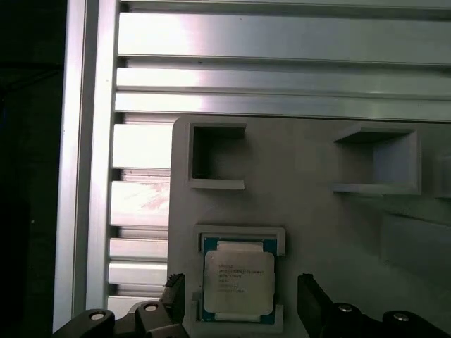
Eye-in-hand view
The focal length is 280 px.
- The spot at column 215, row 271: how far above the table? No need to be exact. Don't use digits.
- two centimetres
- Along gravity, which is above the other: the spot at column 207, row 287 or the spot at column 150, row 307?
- the spot at column 150, row 307
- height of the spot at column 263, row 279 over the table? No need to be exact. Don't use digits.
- two centimetres
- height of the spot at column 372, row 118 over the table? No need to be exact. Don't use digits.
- zero centimetres
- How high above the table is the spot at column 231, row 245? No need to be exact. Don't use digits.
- two centimetres
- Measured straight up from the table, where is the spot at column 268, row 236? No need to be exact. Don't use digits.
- two centimetres
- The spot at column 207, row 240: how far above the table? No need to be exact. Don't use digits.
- two centimetres
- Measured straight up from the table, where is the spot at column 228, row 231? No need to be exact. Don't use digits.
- two centimetres
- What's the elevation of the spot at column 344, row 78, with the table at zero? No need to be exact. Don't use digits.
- zero centimetres
